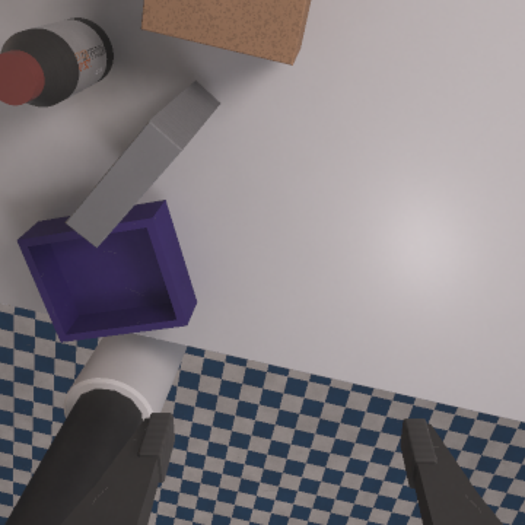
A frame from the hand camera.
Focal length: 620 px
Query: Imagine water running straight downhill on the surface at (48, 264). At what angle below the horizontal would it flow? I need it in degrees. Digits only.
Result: 89
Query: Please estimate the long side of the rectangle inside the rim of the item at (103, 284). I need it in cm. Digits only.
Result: 10.2
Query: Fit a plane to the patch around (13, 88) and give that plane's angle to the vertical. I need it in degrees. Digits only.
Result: 90
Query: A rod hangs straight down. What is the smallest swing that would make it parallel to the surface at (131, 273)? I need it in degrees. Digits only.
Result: 90
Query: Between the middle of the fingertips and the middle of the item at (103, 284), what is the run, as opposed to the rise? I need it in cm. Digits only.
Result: 22.2
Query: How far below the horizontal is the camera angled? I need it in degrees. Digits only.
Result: 62
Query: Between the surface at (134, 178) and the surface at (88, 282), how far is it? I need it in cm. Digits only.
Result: 20.5
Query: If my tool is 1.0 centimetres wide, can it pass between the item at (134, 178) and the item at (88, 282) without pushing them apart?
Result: yes
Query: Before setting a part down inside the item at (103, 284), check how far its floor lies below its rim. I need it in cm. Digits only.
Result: 3.2
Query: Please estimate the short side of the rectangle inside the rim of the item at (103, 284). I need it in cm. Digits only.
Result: 8.5
